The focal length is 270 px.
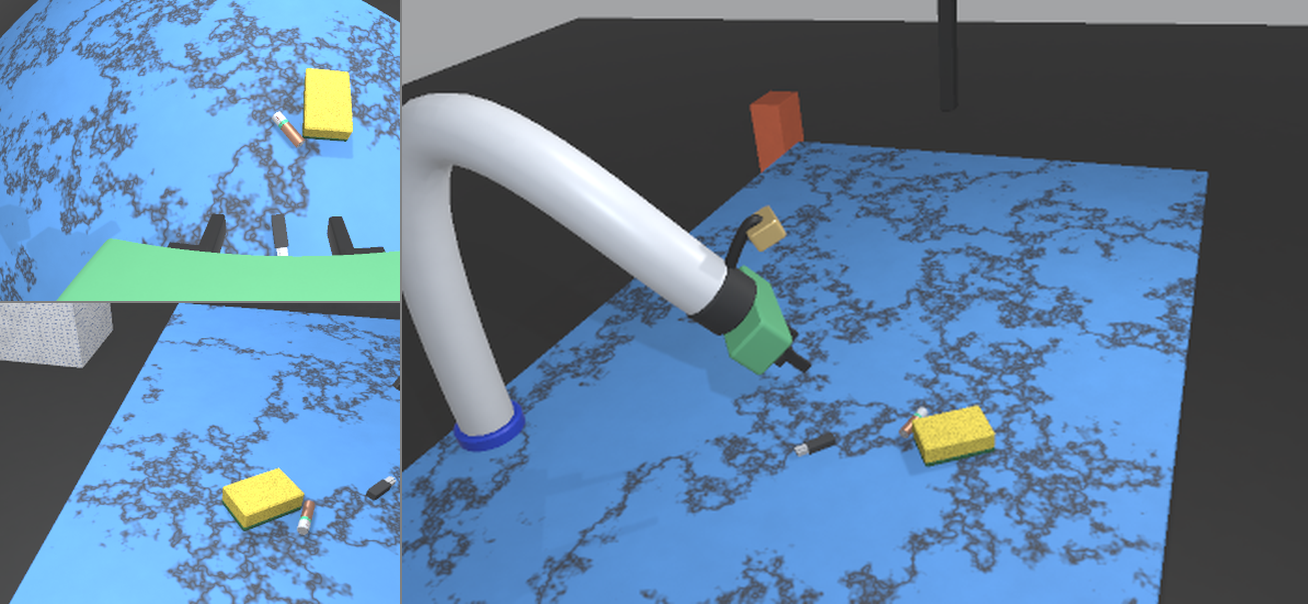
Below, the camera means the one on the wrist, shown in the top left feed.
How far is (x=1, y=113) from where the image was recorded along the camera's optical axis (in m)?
0.508

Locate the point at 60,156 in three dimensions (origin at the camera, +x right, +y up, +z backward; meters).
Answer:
(-0.233, -0.011, -0.404)

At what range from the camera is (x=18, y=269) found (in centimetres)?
35.7

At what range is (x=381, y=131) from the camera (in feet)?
0.933

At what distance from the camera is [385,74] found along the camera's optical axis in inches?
12.24

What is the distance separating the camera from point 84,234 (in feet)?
1.129

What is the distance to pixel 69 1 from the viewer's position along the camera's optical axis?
611 millimetres

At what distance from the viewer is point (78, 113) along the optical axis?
1.397 ft

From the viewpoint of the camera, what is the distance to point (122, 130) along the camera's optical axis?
38.6 centimetres

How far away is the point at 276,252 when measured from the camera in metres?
0.272

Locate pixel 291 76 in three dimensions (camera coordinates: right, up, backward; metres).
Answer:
(0.125, 0.105, -0.348)
